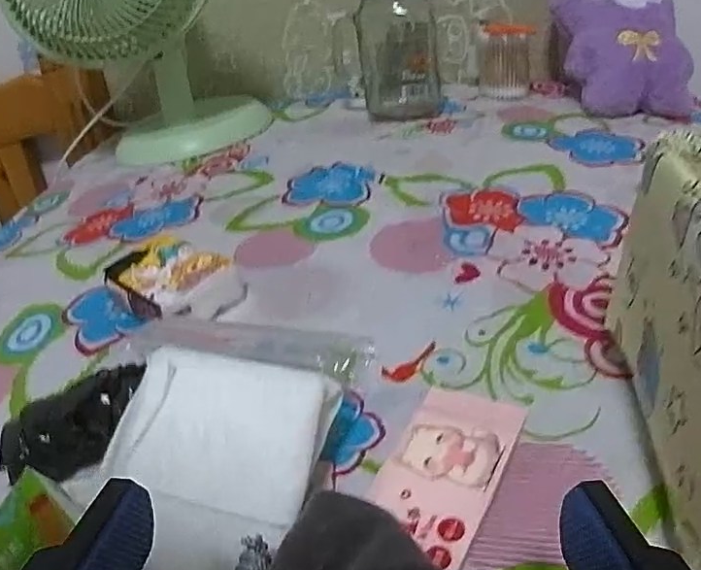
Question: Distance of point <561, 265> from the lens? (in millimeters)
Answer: Depth: 302 mm.

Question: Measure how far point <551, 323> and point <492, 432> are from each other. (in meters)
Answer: It's about 0.084 m.

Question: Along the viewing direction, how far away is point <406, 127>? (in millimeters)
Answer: That's 539 mm.

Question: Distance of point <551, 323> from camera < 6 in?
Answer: No.

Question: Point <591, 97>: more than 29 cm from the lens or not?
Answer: Yes.

